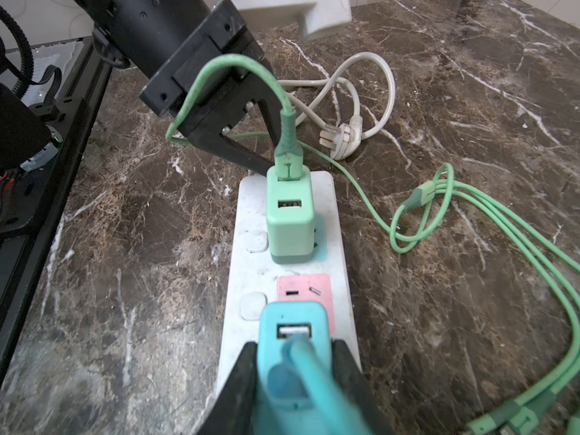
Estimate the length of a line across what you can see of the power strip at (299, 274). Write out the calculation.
Physical size ≈ 7.7 cm
Edge pixels: (227, 285), (346, 267)
Size in pixels = sqrt((346 - 227)^2 + (285 - 267)^2) = 120 px
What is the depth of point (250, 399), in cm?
7.4
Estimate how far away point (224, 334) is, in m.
0.142
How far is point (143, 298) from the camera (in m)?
0.187
